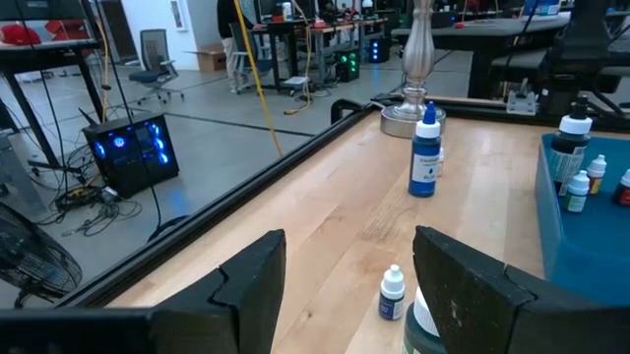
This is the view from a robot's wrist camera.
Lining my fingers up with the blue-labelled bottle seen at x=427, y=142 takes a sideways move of 12.0 centimetres to the right.
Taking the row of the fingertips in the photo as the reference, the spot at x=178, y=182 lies above it.
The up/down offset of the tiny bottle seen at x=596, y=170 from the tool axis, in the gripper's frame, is 5.9 centimetres down.
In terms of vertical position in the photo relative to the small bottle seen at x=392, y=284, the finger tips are further up.
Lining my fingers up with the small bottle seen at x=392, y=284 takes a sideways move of 4.5 centimetres to the right.
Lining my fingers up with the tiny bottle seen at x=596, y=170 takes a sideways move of 31.1 centimetres to the right.
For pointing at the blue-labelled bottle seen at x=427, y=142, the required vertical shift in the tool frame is down.
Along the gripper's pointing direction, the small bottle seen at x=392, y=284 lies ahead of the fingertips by 9.8 centimetres.
